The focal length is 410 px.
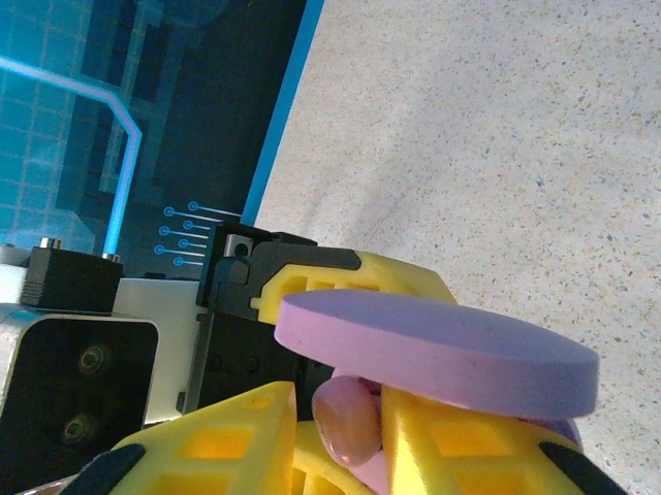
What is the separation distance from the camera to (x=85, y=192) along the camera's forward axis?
628mm

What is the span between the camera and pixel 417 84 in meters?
0.467

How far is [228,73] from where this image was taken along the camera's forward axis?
67.9cm

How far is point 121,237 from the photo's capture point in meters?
0.683

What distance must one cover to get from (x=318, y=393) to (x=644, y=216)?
0.300 metres

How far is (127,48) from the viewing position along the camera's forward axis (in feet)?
1.928

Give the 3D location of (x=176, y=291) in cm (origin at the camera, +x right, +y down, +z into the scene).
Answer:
(-5.7, 1.5, 14.8)

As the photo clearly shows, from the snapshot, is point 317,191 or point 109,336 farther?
point 317,191

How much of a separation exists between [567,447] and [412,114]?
451 millimetres

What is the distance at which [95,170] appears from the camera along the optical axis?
624 mm

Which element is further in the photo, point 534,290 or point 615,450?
point 534,290

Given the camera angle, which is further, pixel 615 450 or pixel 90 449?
pixel 615 450

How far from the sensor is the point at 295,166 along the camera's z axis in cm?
64.5

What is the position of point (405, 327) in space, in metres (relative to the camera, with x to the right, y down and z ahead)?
(0.012, 0.012, 0.064)

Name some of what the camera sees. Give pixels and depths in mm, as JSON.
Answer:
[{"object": "speckled tabletop", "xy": [496, 155], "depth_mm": 380}]

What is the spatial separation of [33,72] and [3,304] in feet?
1.958

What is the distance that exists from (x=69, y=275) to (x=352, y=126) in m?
0.482

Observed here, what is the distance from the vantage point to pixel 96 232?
0.657 meters
